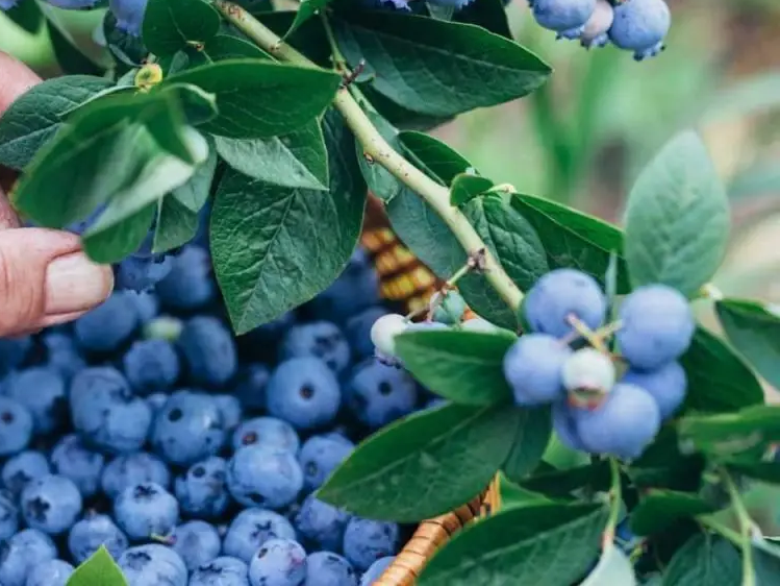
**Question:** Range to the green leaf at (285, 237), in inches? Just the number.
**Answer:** 15.5

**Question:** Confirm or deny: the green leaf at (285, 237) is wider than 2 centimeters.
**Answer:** Yep.

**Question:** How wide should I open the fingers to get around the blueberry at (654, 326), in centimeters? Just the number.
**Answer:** 1.5

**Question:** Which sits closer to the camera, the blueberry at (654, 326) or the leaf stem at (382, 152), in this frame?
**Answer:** blueberry

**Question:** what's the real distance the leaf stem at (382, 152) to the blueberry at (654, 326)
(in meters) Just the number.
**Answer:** 0.094

